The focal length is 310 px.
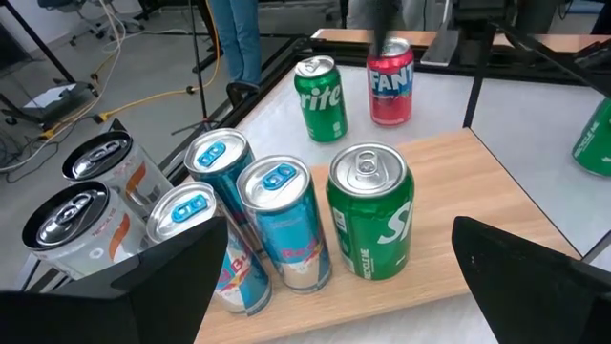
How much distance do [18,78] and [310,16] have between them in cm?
323.1

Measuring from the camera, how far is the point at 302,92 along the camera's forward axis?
430 mm

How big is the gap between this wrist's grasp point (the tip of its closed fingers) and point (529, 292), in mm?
57

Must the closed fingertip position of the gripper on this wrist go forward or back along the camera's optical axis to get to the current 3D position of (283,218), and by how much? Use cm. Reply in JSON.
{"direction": "forward", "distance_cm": 9.6}

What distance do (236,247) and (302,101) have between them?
27.3 cm

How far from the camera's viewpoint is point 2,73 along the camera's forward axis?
10.465ft

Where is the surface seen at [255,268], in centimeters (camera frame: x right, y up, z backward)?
(-4.5, -7.9, -26.2)

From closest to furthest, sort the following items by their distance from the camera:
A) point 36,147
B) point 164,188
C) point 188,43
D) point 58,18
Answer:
point 164,188, point 36,147, point 188,43, point 58,18

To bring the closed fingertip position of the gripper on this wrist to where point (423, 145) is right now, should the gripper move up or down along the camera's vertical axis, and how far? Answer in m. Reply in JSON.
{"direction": "up", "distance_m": 0.056}

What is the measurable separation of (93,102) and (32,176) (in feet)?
2.997

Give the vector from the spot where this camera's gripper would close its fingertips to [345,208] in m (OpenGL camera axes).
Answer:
(0.016, -0.005, -0.106)

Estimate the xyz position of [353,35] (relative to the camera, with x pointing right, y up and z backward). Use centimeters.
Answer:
(10.8, 33.1, -73.3)

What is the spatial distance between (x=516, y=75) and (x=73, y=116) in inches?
129.96

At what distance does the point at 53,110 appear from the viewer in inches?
106.88

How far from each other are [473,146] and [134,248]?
14.61 inches

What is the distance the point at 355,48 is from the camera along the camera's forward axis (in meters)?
0.686

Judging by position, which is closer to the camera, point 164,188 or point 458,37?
point 164,188

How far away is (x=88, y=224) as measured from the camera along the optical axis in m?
0.190

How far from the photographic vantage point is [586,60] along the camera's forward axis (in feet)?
1.501

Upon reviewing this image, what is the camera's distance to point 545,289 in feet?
0.222

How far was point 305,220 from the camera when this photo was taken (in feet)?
0.708

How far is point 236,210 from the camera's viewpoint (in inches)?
9.80

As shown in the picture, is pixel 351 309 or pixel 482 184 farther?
pixel 482 184

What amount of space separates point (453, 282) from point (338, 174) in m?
0.151

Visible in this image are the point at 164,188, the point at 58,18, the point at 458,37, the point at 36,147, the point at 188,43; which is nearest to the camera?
the point at 164,188

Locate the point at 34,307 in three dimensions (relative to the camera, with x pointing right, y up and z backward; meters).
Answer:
(-0.037, -0.018, -0.042)

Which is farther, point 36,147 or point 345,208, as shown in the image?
point 36,147
